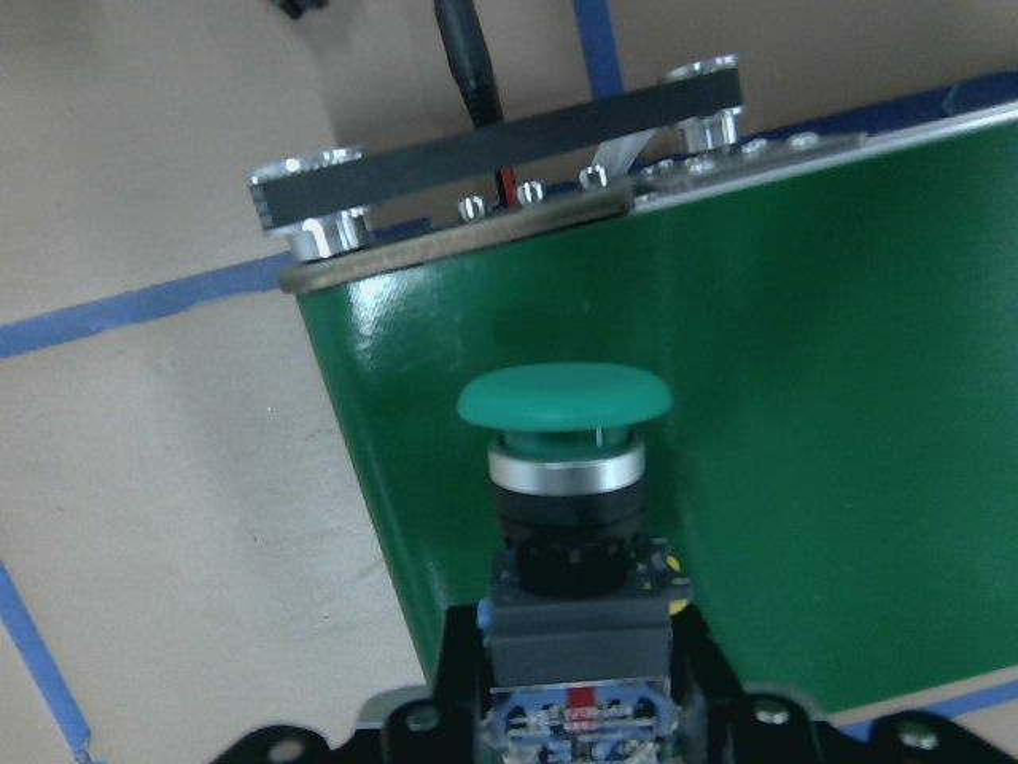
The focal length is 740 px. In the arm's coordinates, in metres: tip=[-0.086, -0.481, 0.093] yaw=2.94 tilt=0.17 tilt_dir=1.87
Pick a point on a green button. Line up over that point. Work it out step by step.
Green button: at (543, 397)
Going straight down, the gripper lands at: (570, 649)
Error right in the image ≈ -0.008 m
Error up in the image ≈ 0.065 m
Image right, in the arm's axes = (cos(yaw), sin(yaw)) = (cos(2.94), sin(2.94)) = (-0.980, 0.200)
Image up, in the arm's axes = (-sin(yaw), cos(yaw)) = (-0.200, -0.980)
Move = error right · image right + error up · image up = -0.008 · (-0.980, 0.200) + 0.065 · (-0.200, -0.980) = (-0.005, -0.065) m
New position = tip + move = (-0.086, -0.481) + (-0.005, -0.065) = (-0.091, -0.546) m
Distance to move = √((-0.005)² + (-0.065)²) = 0.065 m
Lined up before the move (within 0.02 m)? 0.065 ≥ 0.02, so no
